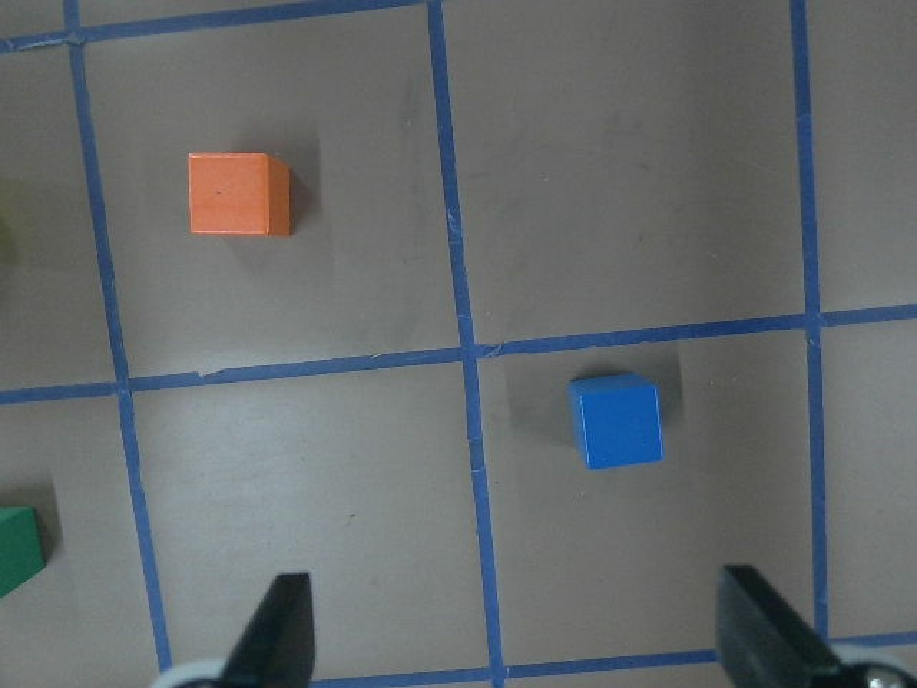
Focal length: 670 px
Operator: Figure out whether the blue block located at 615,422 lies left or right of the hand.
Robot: right
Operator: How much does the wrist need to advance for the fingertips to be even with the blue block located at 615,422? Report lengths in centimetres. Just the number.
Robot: 25.6
